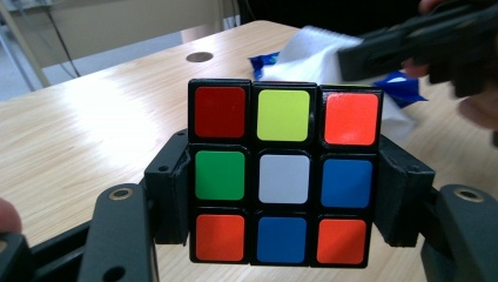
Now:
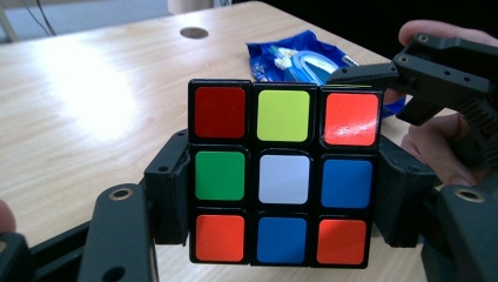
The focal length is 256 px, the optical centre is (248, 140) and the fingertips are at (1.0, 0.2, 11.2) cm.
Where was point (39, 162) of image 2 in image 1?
[55, 191]
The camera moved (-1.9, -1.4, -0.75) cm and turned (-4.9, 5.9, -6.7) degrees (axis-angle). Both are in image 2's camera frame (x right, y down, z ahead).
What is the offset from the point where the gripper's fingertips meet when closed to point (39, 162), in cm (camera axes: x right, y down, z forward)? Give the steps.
In image 1: (55, 191)
Lens distortion: small
With the camera's turn undone = (55, 191) rotated by (4.9, -5.9, 6.7) degrees = (8, 146)
Disparity in x = 8 − 39 = -31 px
Pixels from centre = 8 − 248 = -240 px
Depth = (focal length × move right − pixels from centre × move ahead) ÷ disparity = (256 × (-1.9) − (-240) × (-0.75)) ÷ (-31) = (-486.4 − 180) ÷ (-31) = -666.4 ÷ (-31) = 21.5 cm
Right of the camera ≈ -17.8 cm
Down from the camera ≈ 1.9 cm
Offset = (right, down, depth) − fingertips = (-17.8, 1.9, 21.5) − (1.0, 0.2, 11.2) = (-18.8, 1.7, 10.3) cm
Between the fingers? no
